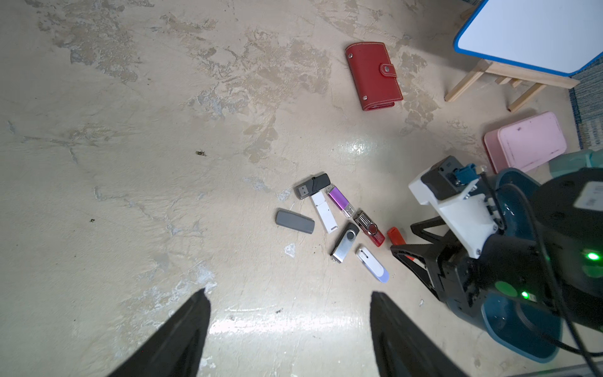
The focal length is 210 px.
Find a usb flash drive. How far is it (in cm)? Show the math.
Position in the image: (334, 193)
Edges: (329, 187), (352, 214)
Apparent size = sqrt((352 - 329)^2 + (214 - 187)^2) = 35 px
True size: about 5.2 cm
Depth = focal length * true size / apparent size = 210 * 5.2 / 35 = 31.2 cm
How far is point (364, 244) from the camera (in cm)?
31.8
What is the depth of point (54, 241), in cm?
21.8
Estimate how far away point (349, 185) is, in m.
0.327
